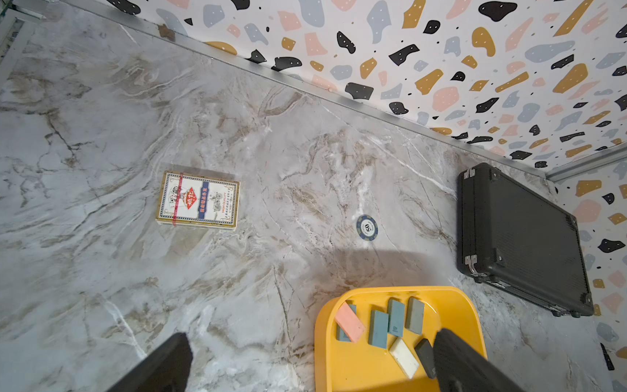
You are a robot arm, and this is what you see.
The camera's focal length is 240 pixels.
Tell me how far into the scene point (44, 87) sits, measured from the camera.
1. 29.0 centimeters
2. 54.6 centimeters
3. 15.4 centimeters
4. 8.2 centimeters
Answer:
1. 29.0 centimeters
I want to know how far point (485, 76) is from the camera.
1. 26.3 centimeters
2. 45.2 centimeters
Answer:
2. 45.2 centimeters
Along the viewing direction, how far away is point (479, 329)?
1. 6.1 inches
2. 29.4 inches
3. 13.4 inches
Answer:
3. 13.4 inches
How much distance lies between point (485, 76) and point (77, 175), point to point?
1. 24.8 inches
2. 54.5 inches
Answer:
1. 24.8 inches
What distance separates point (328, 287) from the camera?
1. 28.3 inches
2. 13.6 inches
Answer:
2. 13.6 inches
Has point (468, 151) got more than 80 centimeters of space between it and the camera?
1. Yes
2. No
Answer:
2. No
